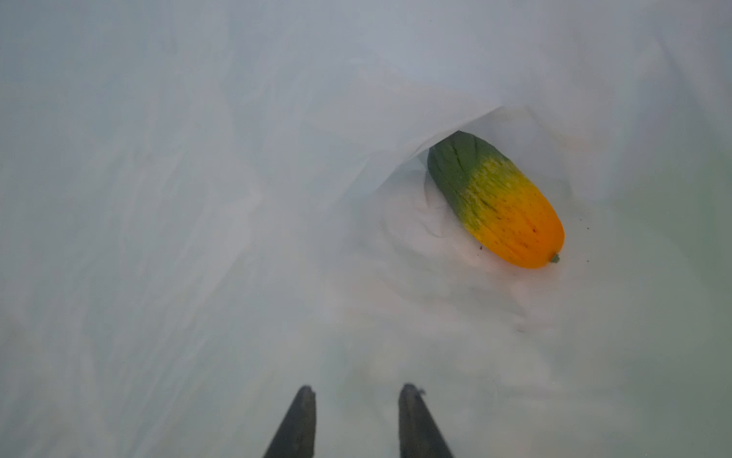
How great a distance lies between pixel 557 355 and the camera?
0.197m

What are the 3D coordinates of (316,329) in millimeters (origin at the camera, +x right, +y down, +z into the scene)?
(-34, 64, 223)

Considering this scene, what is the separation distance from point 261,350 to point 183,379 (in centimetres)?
5.3

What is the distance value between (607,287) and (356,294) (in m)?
0.162

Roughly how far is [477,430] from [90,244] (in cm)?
34.4

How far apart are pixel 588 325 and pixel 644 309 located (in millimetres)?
36

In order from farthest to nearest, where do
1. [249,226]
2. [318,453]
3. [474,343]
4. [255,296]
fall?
[249,226] → [255,296] → [474,343] → [318,453]

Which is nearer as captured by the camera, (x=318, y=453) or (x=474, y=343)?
(x=318, y=453)

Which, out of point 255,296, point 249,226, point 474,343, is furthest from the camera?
point 249,226

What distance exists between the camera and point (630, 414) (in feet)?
0.580

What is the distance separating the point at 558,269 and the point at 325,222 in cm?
17.3

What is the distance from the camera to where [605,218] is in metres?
0.246

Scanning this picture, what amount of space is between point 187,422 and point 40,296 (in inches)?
7.43

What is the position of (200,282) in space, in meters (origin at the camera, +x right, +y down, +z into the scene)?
(-0.132, 0.040, 0.256)

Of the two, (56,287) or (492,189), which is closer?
(492,189)

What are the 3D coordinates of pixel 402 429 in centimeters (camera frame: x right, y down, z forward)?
(0.9, 4.7, 8.4)

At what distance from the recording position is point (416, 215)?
263 millimetres

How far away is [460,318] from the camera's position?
21.5cm

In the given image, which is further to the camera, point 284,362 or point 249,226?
point 249,226

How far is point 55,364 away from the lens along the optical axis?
0.749 feet

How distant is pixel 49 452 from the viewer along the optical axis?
0.641 feet

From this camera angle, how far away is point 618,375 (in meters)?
0.188

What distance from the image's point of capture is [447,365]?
0.654ft
